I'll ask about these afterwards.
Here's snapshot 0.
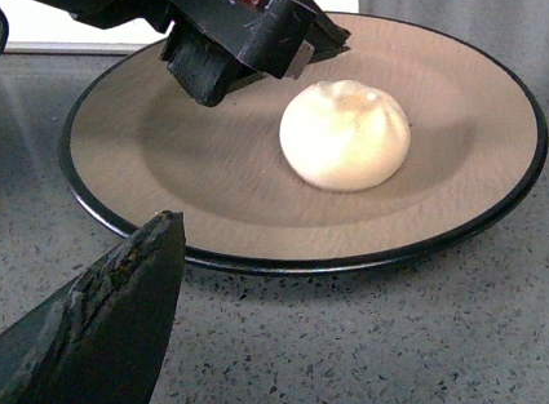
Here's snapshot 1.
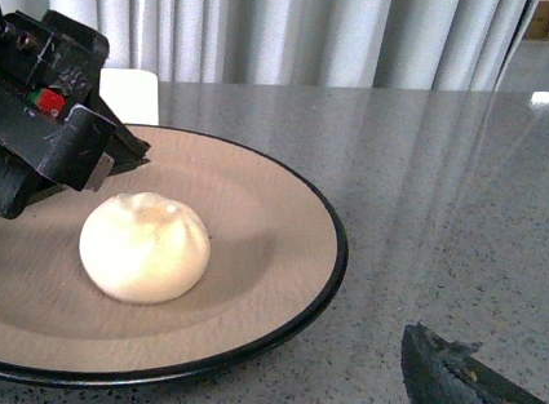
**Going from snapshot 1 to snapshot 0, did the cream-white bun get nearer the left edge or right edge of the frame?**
right edge

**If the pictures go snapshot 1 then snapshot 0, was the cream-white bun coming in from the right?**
no

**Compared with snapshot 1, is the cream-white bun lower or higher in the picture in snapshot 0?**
higher

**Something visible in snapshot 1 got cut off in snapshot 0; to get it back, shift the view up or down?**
up

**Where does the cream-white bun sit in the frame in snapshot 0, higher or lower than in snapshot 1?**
higher

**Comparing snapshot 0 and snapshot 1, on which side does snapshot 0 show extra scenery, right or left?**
left

